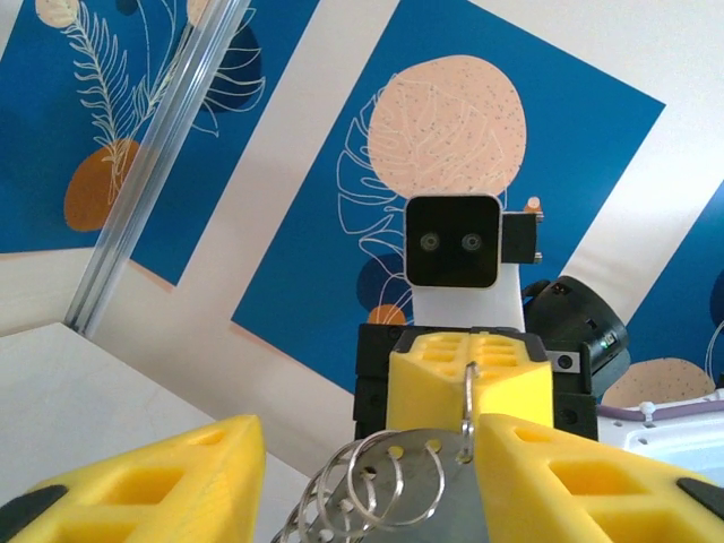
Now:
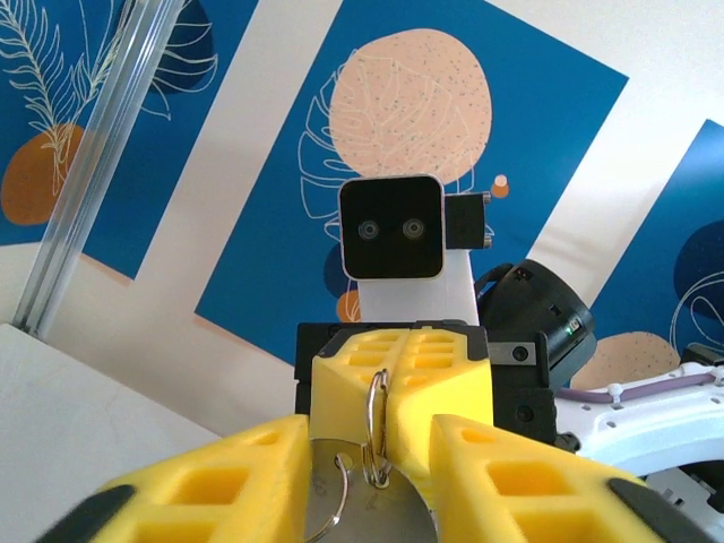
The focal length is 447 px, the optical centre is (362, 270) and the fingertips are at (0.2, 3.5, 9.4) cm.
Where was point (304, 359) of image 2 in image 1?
[367, 357]
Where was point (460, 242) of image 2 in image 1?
[513, 257]
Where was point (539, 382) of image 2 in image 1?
[581, 389]
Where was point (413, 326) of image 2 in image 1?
[471, 331]
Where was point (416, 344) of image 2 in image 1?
[479, 346]
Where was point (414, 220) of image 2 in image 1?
[473, 234]
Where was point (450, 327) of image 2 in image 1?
[505, 333]
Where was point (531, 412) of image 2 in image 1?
[575, 415]
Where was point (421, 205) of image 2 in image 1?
[480, 221]
